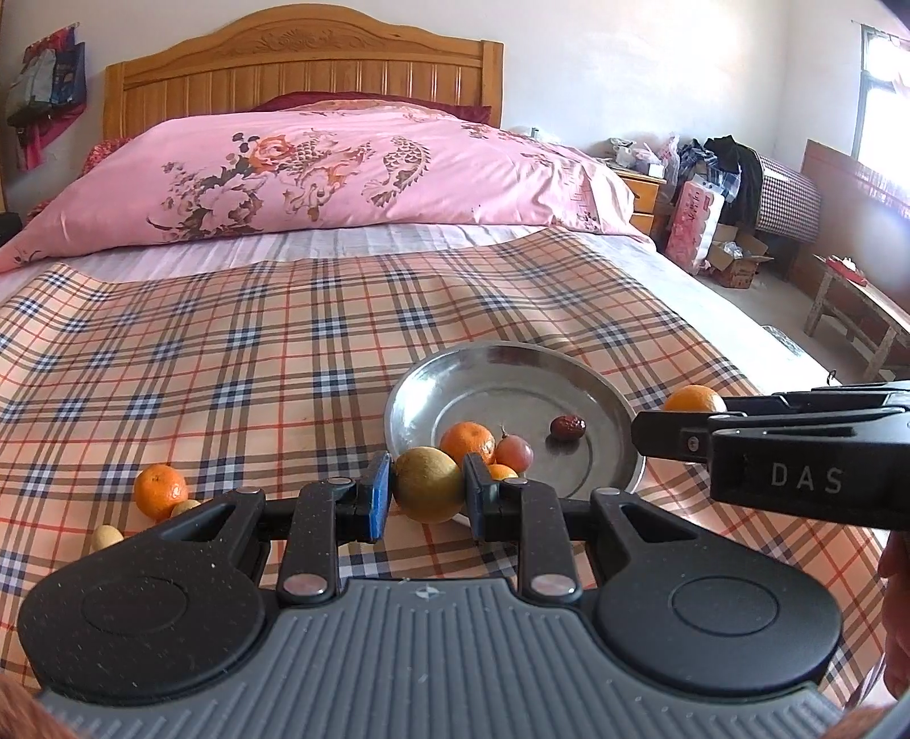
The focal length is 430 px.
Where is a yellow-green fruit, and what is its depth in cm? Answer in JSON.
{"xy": [427, 488], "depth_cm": 13.2}
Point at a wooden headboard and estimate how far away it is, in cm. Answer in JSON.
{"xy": [279, 50], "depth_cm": 143.2}
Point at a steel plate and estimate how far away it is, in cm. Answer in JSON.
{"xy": [513, 386], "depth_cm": 39.7}
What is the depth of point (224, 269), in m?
0.634
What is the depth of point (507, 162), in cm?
94.7
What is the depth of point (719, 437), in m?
0.096
